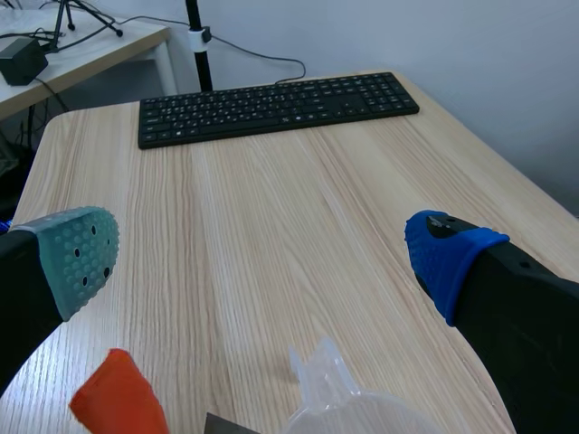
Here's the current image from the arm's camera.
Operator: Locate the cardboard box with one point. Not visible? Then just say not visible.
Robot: not visible
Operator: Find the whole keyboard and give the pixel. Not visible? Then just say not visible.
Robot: column 272, row 108
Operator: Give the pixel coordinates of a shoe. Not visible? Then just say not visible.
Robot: not visible
